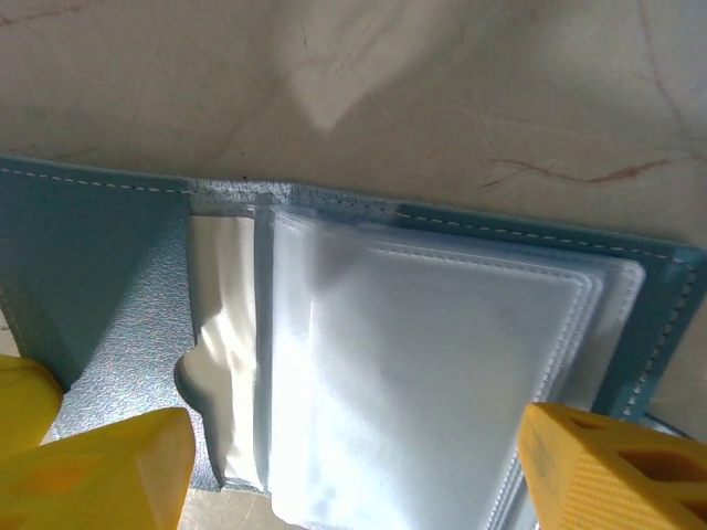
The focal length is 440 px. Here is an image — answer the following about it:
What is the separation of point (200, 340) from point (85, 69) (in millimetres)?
65

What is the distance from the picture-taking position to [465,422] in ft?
0.328

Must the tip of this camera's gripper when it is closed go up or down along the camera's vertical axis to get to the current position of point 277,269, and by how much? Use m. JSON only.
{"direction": "up", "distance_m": 0.034}

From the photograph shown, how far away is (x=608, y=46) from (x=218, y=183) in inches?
3.02

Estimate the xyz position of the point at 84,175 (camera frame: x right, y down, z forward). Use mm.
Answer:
(-60, -21, 98)

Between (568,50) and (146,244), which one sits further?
(146,244)

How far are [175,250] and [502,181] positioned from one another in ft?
0.236

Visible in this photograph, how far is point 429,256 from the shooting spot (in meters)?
0.084

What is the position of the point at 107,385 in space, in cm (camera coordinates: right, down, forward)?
(-6.7, 3.3, 12.0)

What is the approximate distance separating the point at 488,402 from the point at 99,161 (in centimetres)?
10.4

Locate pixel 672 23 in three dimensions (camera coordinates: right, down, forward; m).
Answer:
(0.050, -0.038, 0.067)

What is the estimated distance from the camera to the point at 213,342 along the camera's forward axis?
10.9 centimetres

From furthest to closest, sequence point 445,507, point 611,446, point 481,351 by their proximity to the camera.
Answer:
1. point 445,507
2. point 481,351
3. point 611,446

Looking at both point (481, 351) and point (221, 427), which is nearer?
point (481, 351)

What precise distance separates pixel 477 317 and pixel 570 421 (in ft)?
0.082

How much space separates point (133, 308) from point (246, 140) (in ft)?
0.171

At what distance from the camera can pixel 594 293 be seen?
8.1 centimetres

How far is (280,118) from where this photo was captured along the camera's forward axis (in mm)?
86

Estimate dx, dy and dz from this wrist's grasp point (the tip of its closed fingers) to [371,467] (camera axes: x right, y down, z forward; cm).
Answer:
(0.5, 1.7, 1.8)

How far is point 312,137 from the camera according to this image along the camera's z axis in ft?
0.283

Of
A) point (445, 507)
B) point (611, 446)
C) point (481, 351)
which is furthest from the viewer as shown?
point (445, 507)

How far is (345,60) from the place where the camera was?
7.9cm

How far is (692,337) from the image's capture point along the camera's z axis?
8.8 cm

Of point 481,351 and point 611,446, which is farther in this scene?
point 481,351

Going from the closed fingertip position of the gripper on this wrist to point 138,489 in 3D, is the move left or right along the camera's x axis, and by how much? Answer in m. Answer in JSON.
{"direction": "left", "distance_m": 0.037}

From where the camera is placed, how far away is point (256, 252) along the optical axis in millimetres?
95

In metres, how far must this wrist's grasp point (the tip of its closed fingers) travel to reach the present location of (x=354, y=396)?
0.010
